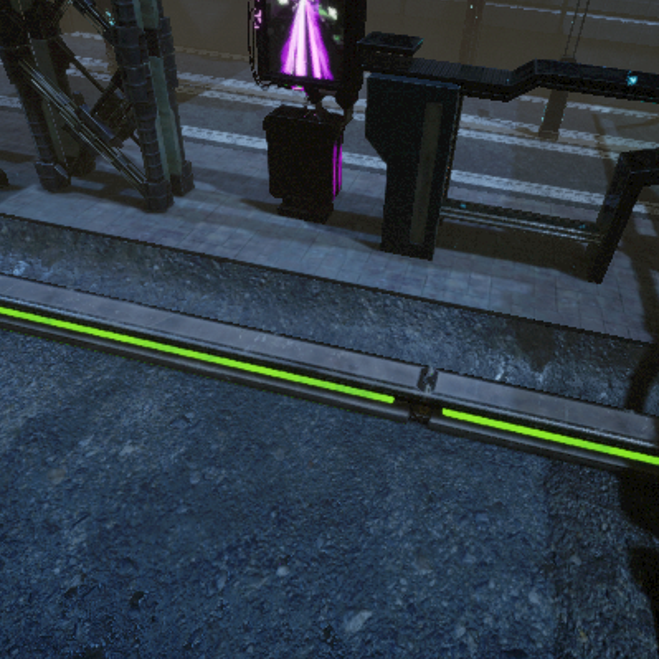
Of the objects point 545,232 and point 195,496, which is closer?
point 195,496

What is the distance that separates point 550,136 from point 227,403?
13.5 meters

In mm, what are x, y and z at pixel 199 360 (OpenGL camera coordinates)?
(-2248, -511, -9649)

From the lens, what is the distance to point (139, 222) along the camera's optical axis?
11522 mm

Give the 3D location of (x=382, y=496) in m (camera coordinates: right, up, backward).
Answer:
(0.80, -2.40, -7.86)

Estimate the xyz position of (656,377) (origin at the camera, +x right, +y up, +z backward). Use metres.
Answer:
(5.77, -0.83, -8.85)

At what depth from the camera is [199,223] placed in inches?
454

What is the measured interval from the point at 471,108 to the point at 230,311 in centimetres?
1306

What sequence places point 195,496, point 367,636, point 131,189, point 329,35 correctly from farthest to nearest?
point 131,189 > point 329,35 > point 195,496 > point 367,636

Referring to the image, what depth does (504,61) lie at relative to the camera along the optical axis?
19468 millimetres

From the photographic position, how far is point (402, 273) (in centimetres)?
1026

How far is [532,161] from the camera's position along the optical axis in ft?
48.5

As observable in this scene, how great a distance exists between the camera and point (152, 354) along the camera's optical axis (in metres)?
9.77

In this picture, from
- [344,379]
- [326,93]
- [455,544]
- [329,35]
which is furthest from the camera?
[326,93]

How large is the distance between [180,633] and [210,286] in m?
6.05

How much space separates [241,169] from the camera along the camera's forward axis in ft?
44.9

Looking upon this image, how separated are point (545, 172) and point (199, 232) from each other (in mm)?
9609

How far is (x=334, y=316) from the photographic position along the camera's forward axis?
10149 mm

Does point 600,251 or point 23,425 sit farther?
point 600,251

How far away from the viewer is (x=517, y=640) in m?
6.41

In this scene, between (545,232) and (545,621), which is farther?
(545,232)

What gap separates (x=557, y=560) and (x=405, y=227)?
6.28 meters

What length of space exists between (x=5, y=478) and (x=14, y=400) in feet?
5.05
